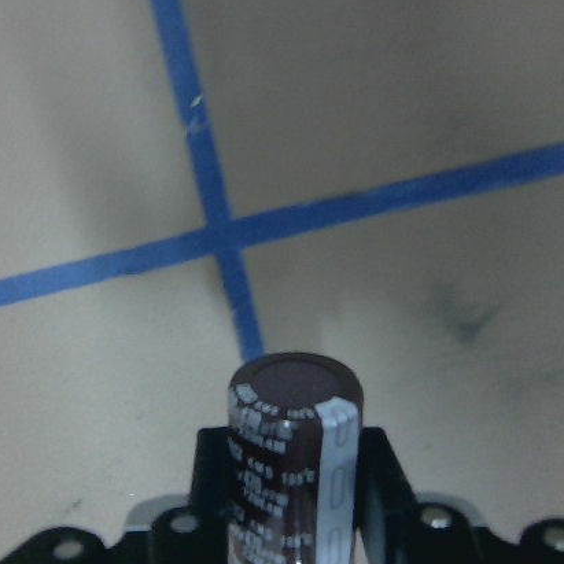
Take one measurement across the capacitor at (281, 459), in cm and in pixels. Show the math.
True span ≈ 2.7 cm
Edges: (232, 459), (356, 459)
Apparent span = 356 − 232 = 124 px
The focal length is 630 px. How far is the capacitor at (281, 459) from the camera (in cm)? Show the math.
Distance from the camera = focal length × true span / apparent span = 630 × 2.7 / 124 = 13.7 cm
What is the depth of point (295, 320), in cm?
23.6
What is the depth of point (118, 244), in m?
0.232
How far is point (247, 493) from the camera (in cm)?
13.9
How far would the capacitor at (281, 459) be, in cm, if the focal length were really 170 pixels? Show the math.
Distance from the camera = focal length × true span / apparent span = 170 × 2.7 / 124 = 3.7 cm
